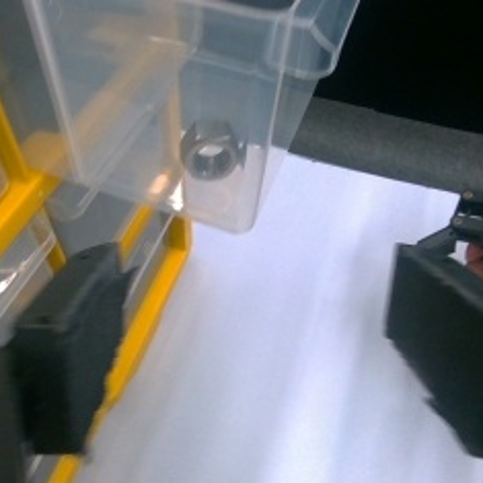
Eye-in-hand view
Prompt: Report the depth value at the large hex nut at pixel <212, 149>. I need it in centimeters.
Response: Approximately 13.6 centimeters.

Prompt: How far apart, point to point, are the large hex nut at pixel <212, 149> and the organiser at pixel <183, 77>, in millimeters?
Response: Approximately 24 millimeters.

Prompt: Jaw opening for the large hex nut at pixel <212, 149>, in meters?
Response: Approximately 0.020 meters.

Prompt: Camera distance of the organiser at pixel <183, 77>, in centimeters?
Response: Approximately 11.9 centimeters.

